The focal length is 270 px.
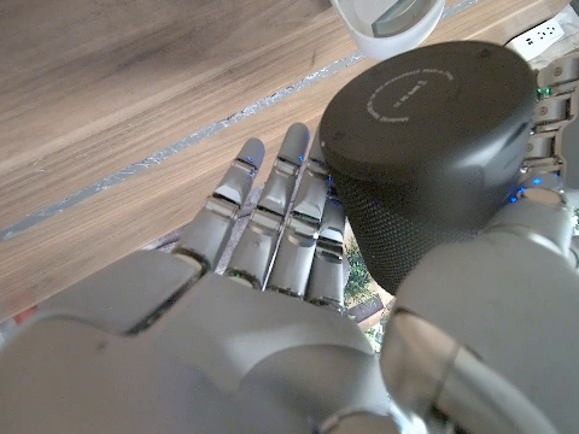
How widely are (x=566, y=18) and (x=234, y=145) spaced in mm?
893

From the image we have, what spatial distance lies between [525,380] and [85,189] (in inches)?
14.91

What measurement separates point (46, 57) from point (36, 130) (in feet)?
0.215

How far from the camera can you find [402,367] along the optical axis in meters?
0.048

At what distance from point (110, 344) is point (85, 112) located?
0.238 meters

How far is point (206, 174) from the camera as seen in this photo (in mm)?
420

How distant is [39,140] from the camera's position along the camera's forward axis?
23.0 cm

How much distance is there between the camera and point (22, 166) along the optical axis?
24.4 centimetres

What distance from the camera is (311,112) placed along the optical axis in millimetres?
420

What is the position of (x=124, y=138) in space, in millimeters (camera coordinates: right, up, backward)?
(-157, 70, -273)

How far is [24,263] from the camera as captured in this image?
15.05 inches

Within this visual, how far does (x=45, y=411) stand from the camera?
0.045m

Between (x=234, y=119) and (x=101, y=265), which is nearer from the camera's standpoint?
(x=234, y=119)

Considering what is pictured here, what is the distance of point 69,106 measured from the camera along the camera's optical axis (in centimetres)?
21.7

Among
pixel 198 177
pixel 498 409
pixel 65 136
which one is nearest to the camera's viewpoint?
pixel 498 409

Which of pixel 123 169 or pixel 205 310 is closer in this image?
pixel 205 310

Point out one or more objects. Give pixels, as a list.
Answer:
- speaker [434, 144]

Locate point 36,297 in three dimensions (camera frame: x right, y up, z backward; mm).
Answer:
(-442, -131, -501)
